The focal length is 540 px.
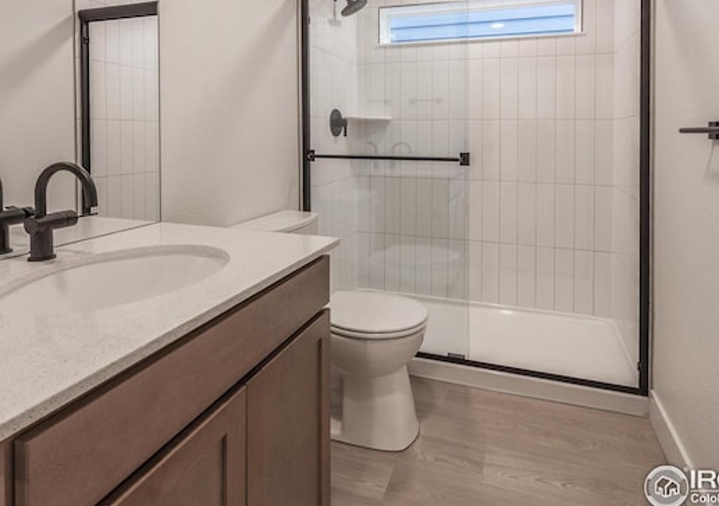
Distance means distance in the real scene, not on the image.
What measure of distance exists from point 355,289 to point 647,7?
1719 millimetres

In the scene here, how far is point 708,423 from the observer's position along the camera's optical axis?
1.49 meters

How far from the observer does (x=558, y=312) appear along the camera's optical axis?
10.4ft

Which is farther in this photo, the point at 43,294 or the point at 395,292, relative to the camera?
the point at 395,292

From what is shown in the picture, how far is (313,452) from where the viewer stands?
1.38m

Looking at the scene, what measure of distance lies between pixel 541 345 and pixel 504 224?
2.76ft

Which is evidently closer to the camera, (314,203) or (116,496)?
(116,496)

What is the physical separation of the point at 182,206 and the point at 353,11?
1266 millimetres

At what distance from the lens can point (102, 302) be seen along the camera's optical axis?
1.24m

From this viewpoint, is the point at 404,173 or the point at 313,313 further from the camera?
the point at 404,173

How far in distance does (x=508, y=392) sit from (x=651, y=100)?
1320 millimetres

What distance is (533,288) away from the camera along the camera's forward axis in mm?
3225

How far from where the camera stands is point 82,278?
4.01 ft

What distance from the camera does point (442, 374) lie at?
2489 mm

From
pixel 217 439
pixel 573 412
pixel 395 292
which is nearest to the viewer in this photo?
pixel 217 439

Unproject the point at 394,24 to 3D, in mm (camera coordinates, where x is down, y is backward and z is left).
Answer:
(-1029, -2419, -157)

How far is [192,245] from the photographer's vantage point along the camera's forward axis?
1.40 m

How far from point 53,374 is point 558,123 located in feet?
9.72

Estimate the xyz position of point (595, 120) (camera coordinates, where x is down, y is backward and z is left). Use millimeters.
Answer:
(-736, -2972, -1311)

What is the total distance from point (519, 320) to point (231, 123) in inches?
75.4

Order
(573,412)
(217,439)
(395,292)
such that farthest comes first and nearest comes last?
(395,292)
(573,412)
(217,439)

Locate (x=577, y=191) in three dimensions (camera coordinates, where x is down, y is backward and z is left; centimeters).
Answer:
(-35, -308, -125)

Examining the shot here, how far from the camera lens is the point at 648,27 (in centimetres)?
206
